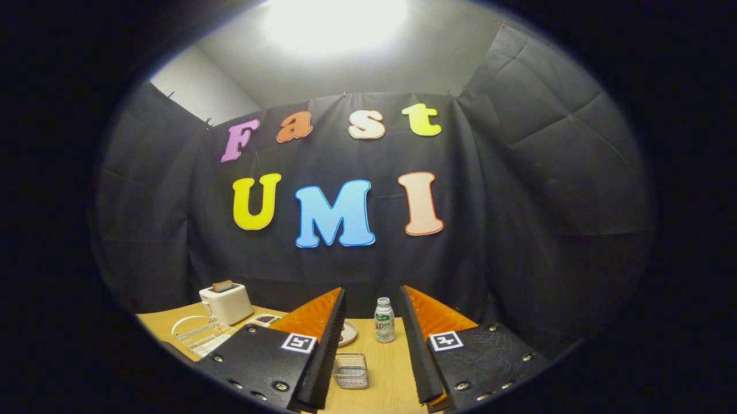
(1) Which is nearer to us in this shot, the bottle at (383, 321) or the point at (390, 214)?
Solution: the bottle at (383, 321)
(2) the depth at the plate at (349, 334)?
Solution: 51.3 cm
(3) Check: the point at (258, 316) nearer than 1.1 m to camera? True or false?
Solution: true
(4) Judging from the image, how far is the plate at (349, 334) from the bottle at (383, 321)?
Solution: 16.4 cm
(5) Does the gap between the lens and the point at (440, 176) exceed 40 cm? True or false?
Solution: true
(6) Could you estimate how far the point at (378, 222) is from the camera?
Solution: 79.5 cm
